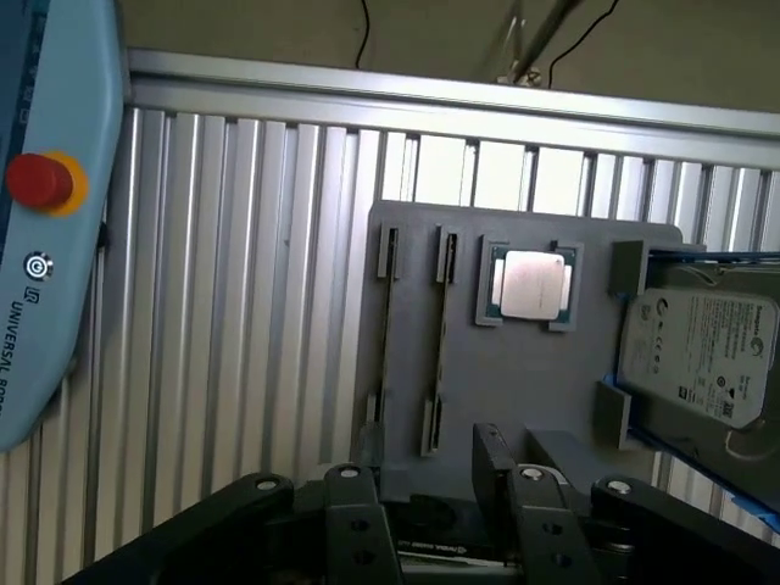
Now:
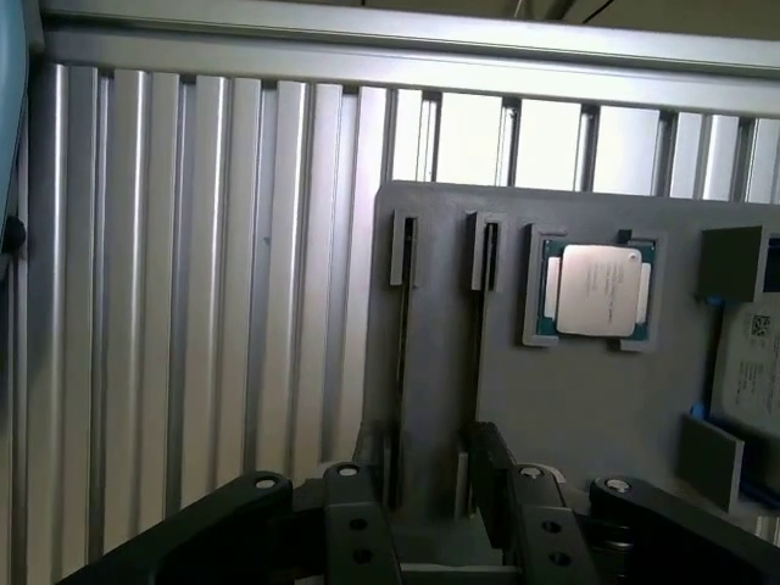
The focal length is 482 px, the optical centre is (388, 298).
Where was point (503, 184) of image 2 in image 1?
[466, 204]
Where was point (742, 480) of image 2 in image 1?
[631, 425]
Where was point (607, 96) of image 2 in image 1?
[544, 140]
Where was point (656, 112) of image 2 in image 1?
[581, 153]
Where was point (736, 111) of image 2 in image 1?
[640, 153]
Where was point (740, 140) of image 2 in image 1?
[644, 174]
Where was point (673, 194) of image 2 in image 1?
[593, 214]
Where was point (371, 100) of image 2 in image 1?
[367, 139]
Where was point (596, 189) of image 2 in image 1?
[534, 208]
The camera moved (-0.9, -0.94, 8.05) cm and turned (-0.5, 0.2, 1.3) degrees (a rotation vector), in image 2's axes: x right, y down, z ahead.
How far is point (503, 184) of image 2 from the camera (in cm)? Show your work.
Match in image 1: (466, 204)
Lens distortion: small
Corrected for the turn = (466, 204) rotated by (0.5, -0.2, -1.3) degrees = (462, 198)
Parallax in x = 462 - 503 = -41 px
Pixels from centre = 462 - 388 = 74 px
Depth = (focal length * move right - pixels from centre * move ahead) / parallax = (482 * (-0.9) - 74 * 8.05) / (-41) = (-433.8 - 595.7) / (-41) = -1029.5 / (-41) = 25.1 cm
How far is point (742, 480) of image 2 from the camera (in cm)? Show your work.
Match in image 1: (631, 425)
Lens distortion: small
Corrected for the turn = (631, 425) rotated by (0.5, -0.2, -1.3) degrees = (631, 415)
Parallax in x = 631 - 742 = -111 px
Pixels from centre = 631 - 388 = 243 px
Depth = (focal length * move right - pixels from centre * move ahead) / parallax = (482 * (-0.9) - 243 * 8.05) / (-111) = (-433.8 - 1956.15) / (-111) = -2389.95 / (-111) = 21.5 cm
